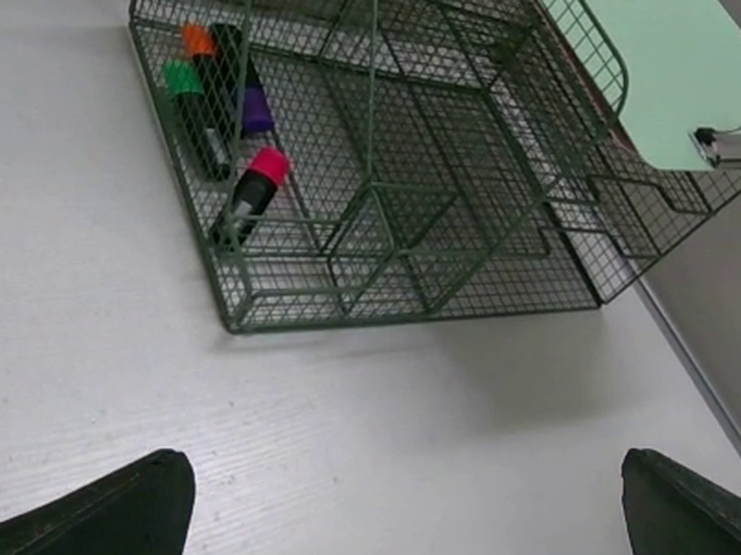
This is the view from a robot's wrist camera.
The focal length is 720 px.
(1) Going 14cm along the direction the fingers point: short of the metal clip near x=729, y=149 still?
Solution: Yes.
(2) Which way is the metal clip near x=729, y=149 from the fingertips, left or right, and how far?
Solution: Right by 19.8cm.
